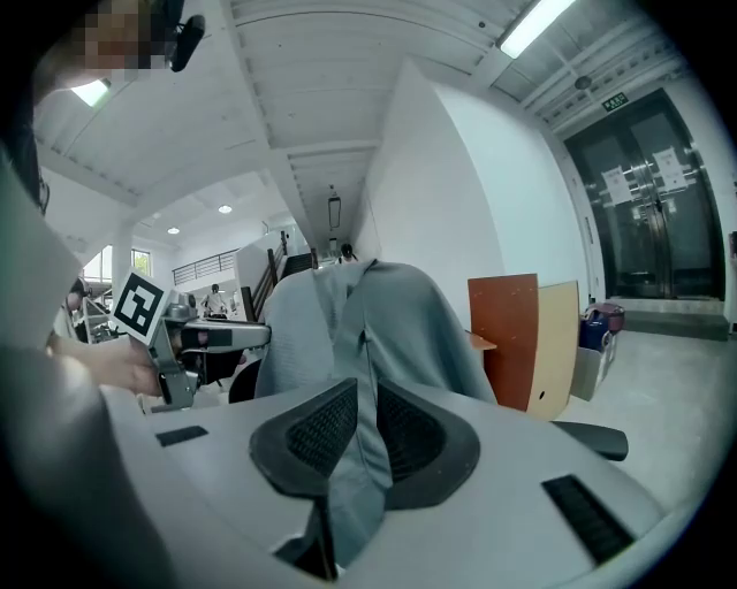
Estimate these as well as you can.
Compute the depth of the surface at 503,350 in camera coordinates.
Around 75cm.
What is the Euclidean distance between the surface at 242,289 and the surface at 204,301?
Around 146cm.
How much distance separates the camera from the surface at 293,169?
Around 203cm.
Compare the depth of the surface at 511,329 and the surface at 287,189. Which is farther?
The surface at 287,189.
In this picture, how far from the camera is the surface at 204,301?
Around 335cm.
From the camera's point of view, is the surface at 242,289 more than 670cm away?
Nope.
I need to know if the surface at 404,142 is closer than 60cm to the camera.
Nope.
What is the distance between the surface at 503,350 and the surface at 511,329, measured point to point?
Around 13cm.
